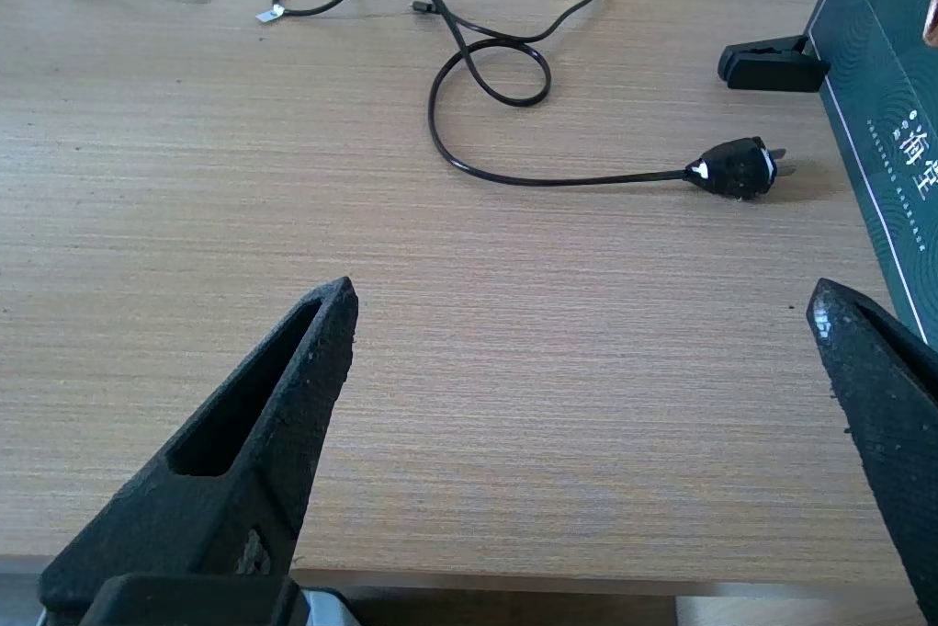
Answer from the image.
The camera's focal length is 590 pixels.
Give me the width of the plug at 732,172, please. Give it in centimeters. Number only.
3.6
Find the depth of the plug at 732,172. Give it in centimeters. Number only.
34.4
